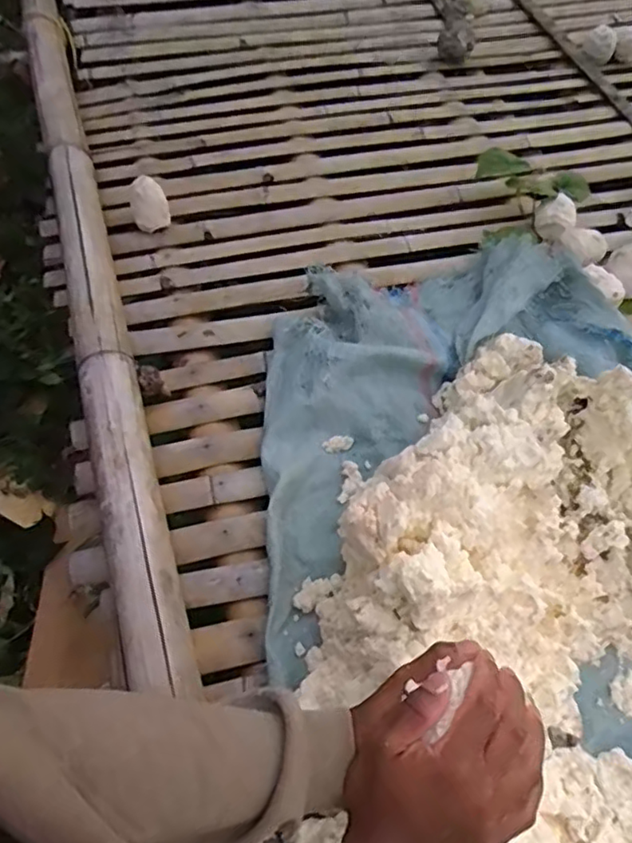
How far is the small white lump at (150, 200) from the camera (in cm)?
103.7
